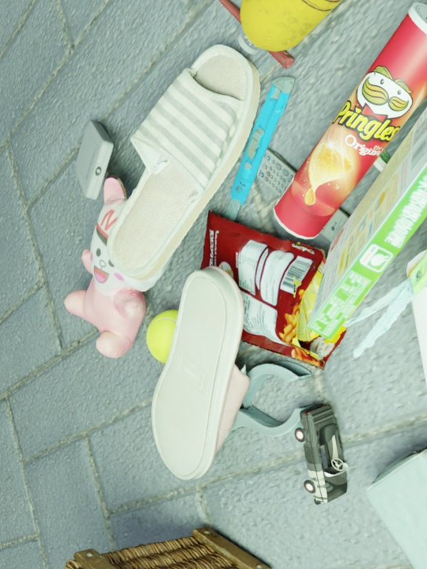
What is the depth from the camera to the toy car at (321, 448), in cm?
70.5
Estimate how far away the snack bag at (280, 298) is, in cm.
74.7
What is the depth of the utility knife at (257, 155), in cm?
76.5
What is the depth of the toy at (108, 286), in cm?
90.7
